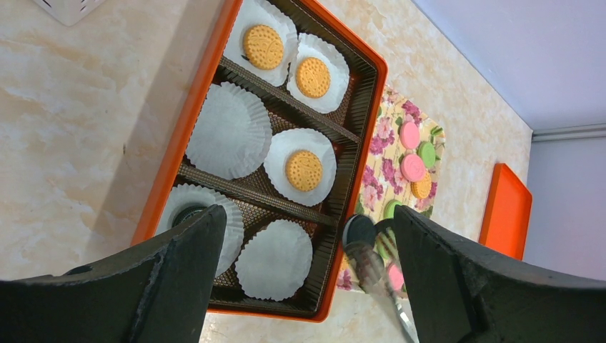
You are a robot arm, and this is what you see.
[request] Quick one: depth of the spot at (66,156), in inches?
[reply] 9.7 inches
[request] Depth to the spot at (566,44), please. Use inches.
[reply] 21.6 inches
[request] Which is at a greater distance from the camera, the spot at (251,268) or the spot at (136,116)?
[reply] The spot at (251,268)
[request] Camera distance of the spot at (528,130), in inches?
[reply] 32.4 inches
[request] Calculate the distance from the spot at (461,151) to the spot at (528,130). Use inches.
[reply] 14.4 inches
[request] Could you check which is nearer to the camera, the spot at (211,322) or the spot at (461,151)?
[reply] The spot at (211,322)
